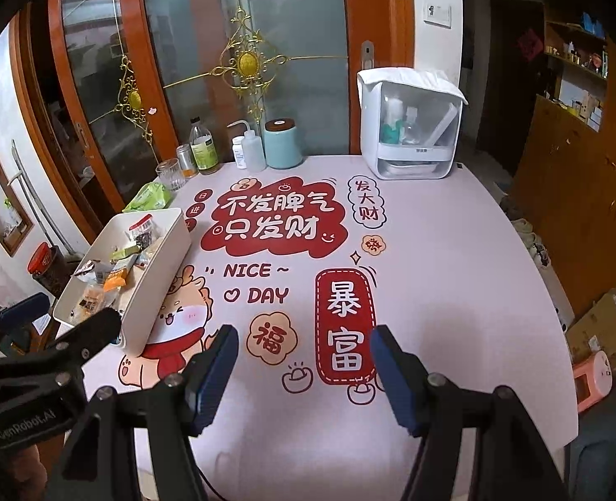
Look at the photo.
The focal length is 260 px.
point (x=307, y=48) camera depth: 566 mm.
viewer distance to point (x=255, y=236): 538 mm.
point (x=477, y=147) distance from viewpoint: 2734 mm.
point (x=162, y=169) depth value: 701 mm.
